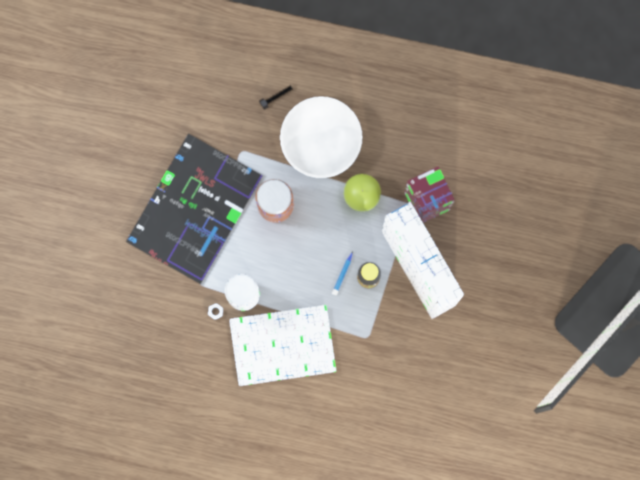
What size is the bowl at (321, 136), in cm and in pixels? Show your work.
Actual span ~ 15.3 cm
Opposite edges: (292, 165), (349, 109)
Span in pixels = sqrt((349 - 292)**2 + (165 - 109)**2) = 80 px
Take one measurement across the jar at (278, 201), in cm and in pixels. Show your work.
Actual span ~ 6.9 cm
Opposite edges: (256, 201), (293, 201)
Span in pixels = 293 - 256 = 37 px
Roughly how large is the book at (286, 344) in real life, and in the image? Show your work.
Actual span ~ 18.3 cm
Opposite edges: (235, 352), (330, 338)
Span in pixels = sqrt((330 - 235)**2 + (352 - 338)**2) = 96 px
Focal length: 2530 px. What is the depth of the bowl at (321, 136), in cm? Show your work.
Depth = focal length * actual span / span in pixels = 2530 * 15.3 / 80 = 483.9 cm
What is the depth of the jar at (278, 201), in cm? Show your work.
Depth = focal length * actual span / span in pixels = 2530 * 6.9 / 37 = 471.8 cm
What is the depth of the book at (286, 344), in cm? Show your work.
Depth = focal length * actual span / span in pixels = 2530 * 18.3 / 96 = 482.3 cm
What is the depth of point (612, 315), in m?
4.822
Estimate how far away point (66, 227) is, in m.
4.850
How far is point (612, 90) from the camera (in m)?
4.871
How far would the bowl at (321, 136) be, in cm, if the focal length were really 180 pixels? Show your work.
Depth = focal length * actual span / span in pixels = 180 * 15.3 / 80 = 34.4 cm
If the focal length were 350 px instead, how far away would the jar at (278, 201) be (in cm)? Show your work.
Depth = focal length * actual span / span in pixels = 350 * 6.9 / 37 = 65.3 cm
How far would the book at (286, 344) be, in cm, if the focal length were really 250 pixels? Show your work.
Depth = focal length * actual span / span in pixels = 250 * 18.3 / 96 = 47.7 cm
